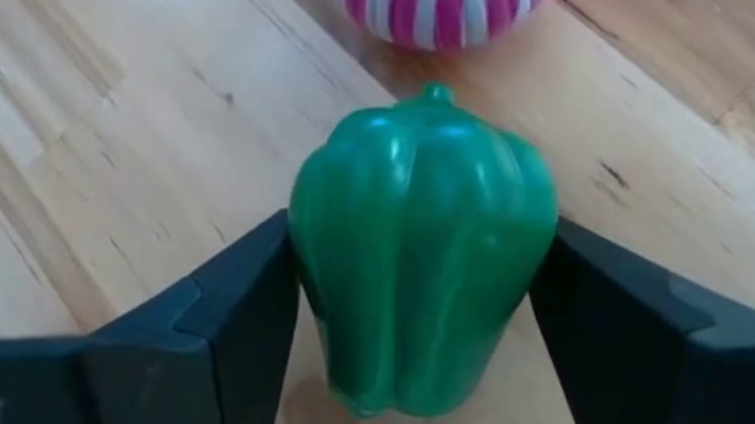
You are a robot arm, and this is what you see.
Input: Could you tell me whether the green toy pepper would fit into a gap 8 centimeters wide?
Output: yes
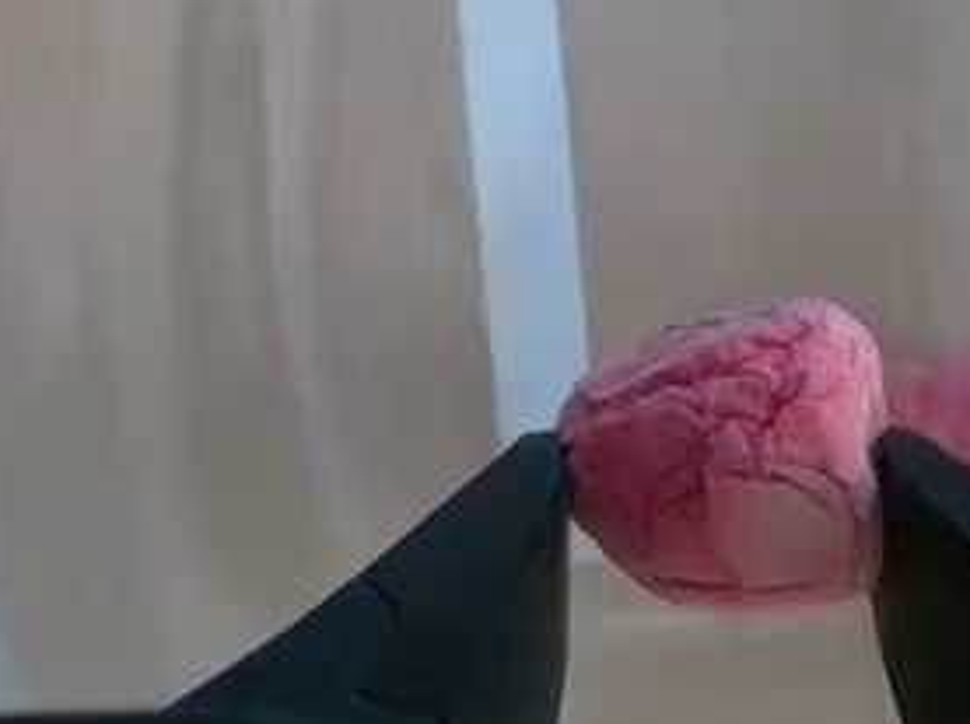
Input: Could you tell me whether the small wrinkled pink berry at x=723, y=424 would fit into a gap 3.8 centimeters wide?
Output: yes
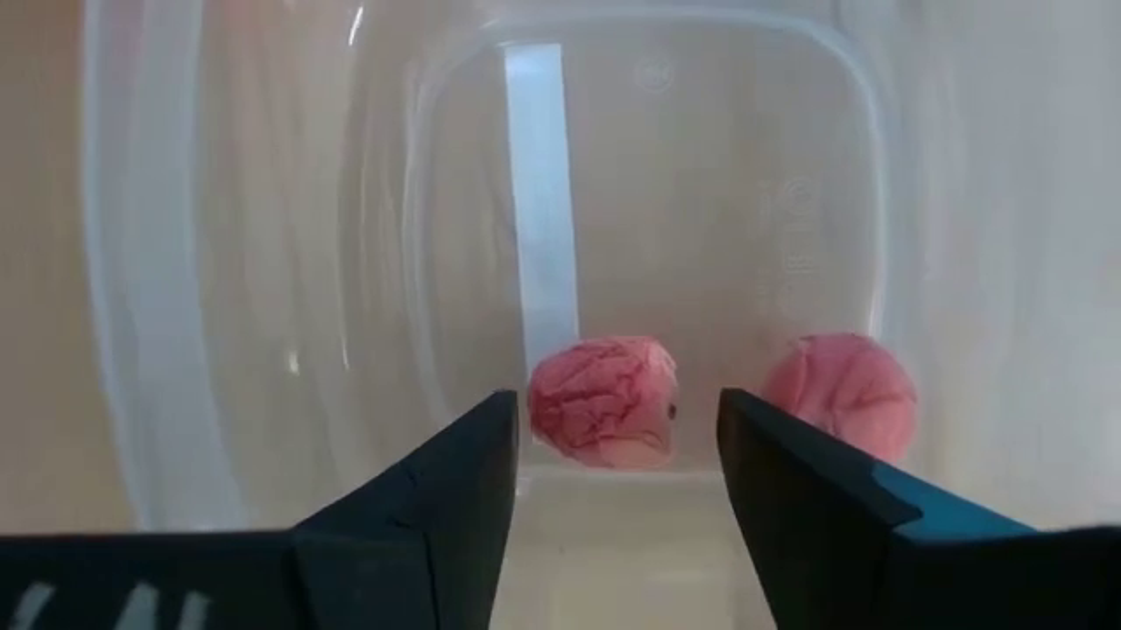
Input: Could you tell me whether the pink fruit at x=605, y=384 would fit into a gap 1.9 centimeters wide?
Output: no
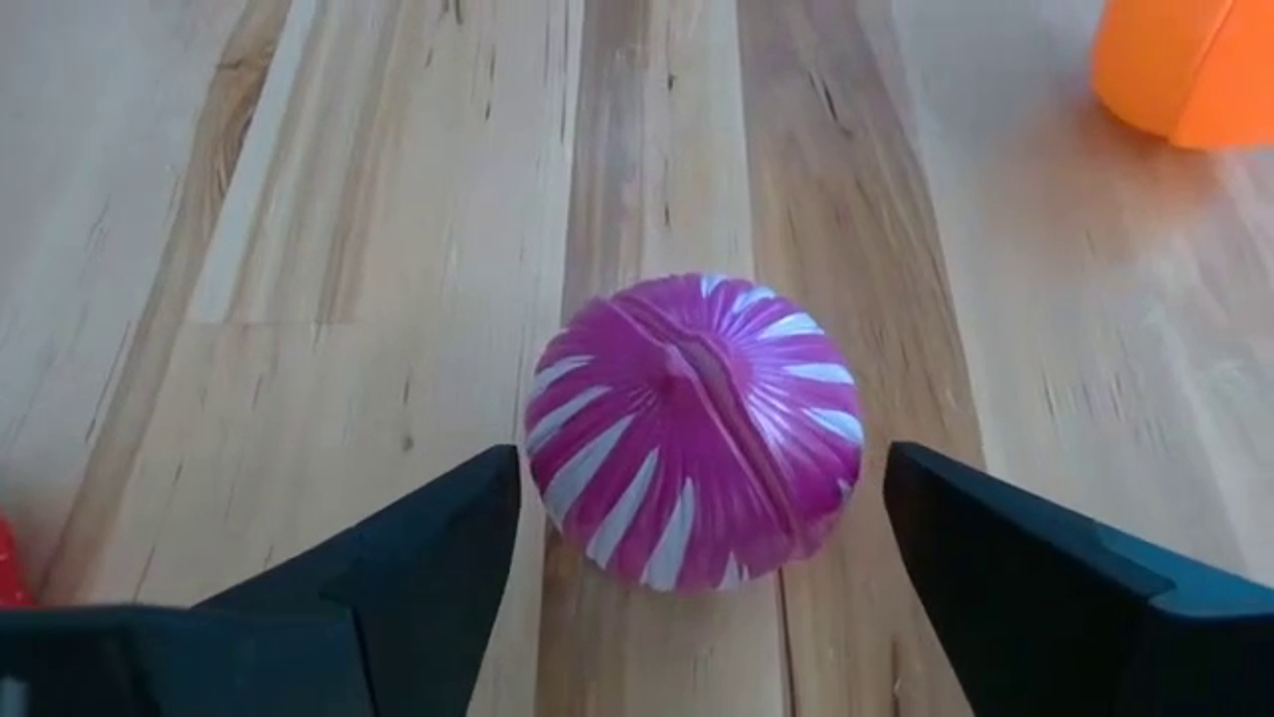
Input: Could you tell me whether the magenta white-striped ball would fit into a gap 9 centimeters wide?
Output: yes
